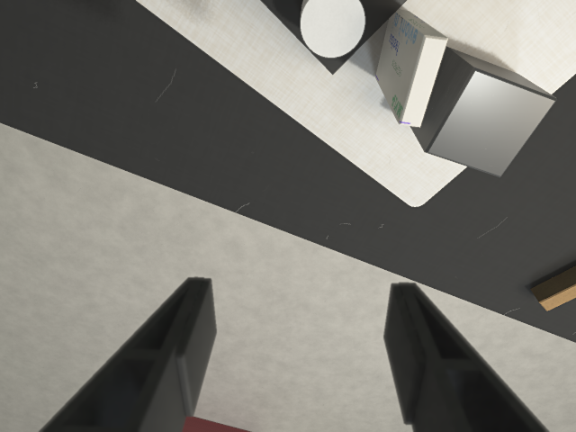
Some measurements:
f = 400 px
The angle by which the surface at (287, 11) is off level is 0°.
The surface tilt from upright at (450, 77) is 0°.
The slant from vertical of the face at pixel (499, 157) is 90°.
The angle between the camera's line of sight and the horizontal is 55°.
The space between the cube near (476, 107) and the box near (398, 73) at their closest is 2.2 cm.
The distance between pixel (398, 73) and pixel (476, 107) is 4.7 cm.
